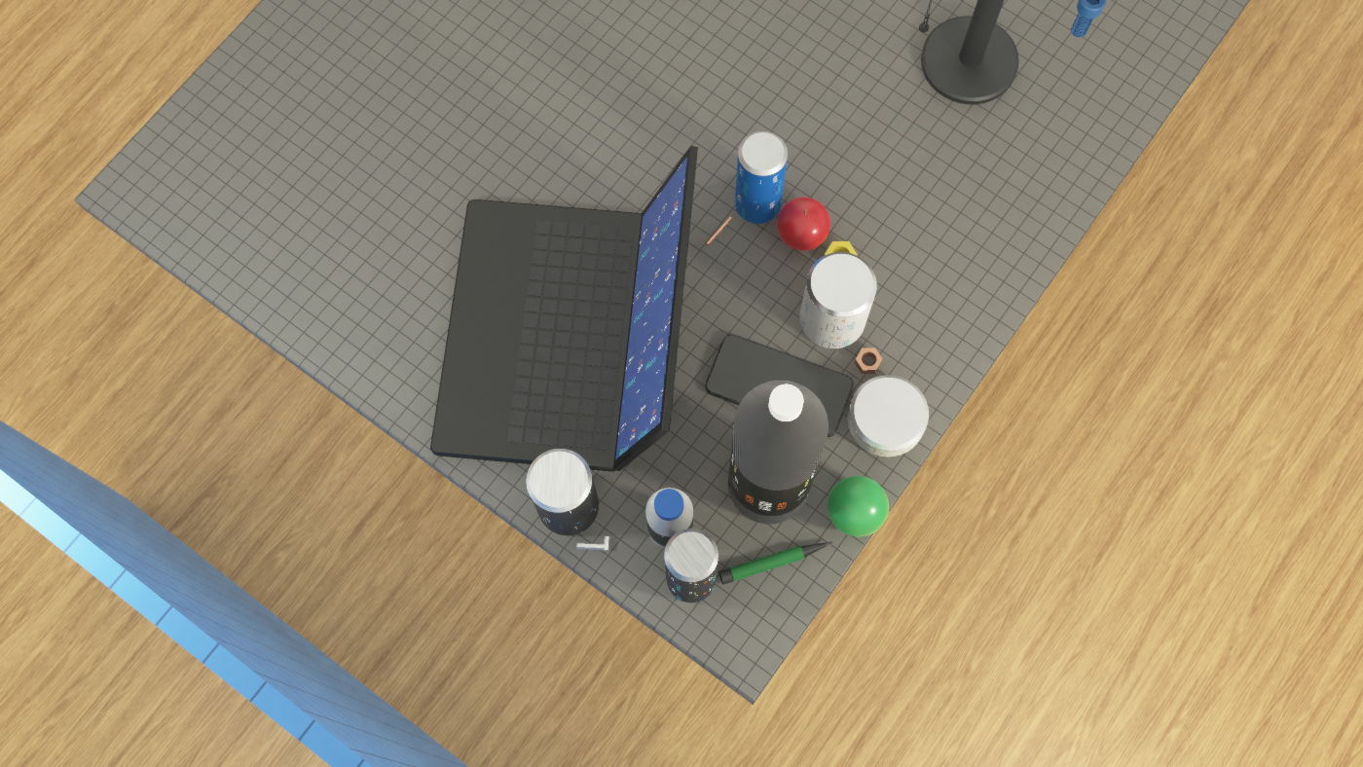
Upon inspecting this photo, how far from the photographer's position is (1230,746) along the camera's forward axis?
2.12 m

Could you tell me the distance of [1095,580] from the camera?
219.3cm

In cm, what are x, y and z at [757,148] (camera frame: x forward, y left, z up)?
(154.4, -8.2, 25.1)

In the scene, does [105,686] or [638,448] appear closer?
[638,448]

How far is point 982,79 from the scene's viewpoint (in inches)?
67.03

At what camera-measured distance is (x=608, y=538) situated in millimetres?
1546

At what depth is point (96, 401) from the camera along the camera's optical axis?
2.29 metres

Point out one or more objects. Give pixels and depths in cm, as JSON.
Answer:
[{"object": "can", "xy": [837, 300], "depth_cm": 151.6}]

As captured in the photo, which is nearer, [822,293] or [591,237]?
[822,293]

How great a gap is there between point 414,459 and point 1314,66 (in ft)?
5.40

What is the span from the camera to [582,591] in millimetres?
2193

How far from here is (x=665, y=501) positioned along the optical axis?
57.00 inches

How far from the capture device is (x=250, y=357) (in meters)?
2.31

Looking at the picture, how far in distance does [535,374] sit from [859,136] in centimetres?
47.4

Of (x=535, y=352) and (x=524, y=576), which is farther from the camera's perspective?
(x=524, y=576)

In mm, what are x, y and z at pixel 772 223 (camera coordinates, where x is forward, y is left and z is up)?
(1663, -105, 184)

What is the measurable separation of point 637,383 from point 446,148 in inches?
15.66

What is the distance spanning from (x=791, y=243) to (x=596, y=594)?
785mm
